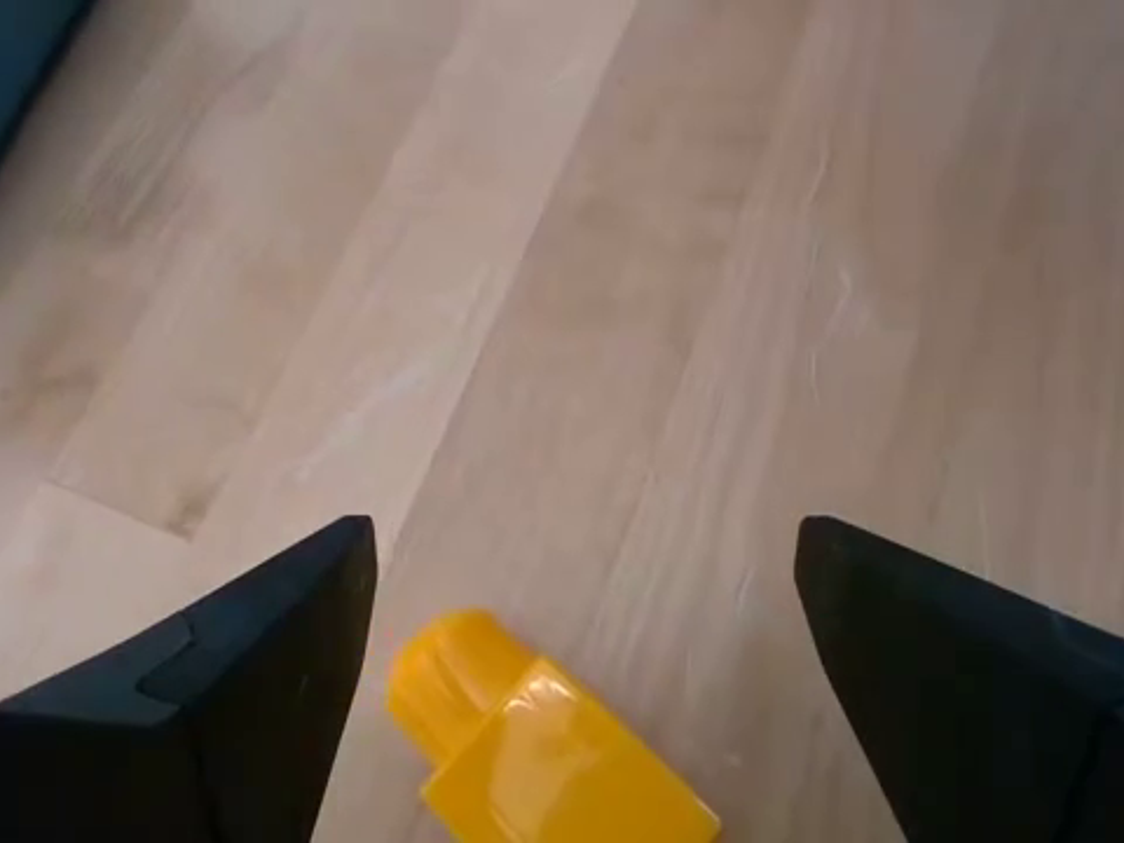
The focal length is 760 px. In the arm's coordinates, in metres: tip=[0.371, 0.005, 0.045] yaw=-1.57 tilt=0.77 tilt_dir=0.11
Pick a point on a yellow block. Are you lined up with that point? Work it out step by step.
Yellow block: at (542, 750)
Where the gripper would land if lowered vertically: (587, 623)
Offset right in the image ≈ -0.009 m
Offset up in the image ≈ -0.025 m
Image right, in the arm's axes = (cos(yaw), sin(yaw)) = (cos(-1.57), sin(-1.57)) = (0.001, -1.000)
Image up, in the arm's axes = (-sin(yaw), cos(yaw)) = (1.000, 0.001)
Move = offset right × image right + offset up × image up = -0.009 × (0.001, -1.000) + (-0.025) × (1.000, 0.001) = (-0.025, 0.009) m
New position = tip + move = (0.371, 0.005) + (-0.025, 0.009) = (0.346, 0.014) m
Distance to move = √((-0.025)² + 0.009²) = 0.027 m
Lined up (within 0.02 m)? 0.027 ≥ 0.02, so no
